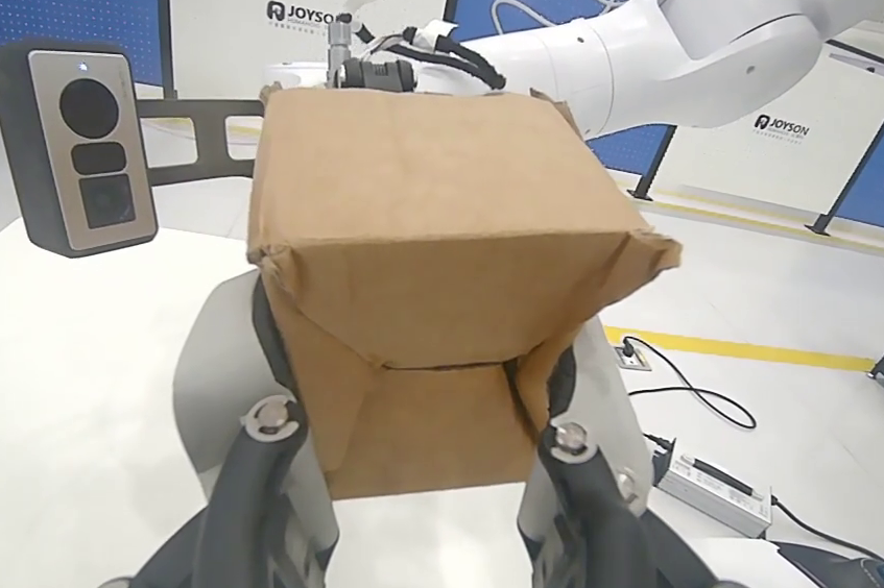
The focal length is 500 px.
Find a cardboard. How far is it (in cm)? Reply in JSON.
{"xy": [436, 246], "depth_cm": 8.8}
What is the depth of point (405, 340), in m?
0.11
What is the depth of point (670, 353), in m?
1.80
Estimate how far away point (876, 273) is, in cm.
293.8
